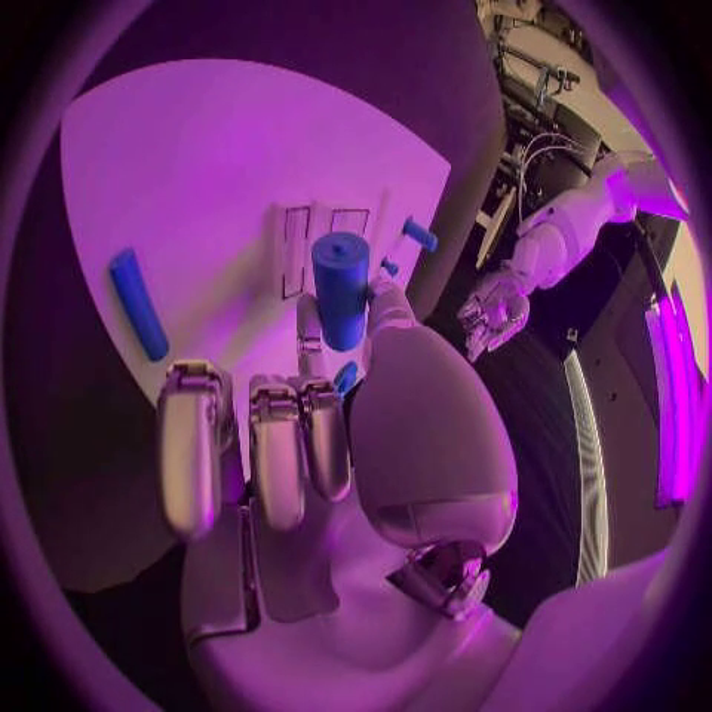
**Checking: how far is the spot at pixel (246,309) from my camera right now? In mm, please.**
134

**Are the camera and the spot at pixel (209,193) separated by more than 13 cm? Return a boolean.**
False

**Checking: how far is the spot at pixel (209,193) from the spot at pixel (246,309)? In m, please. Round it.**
0.07

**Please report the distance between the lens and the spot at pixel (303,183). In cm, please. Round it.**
11

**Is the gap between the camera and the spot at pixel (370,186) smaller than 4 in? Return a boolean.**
False

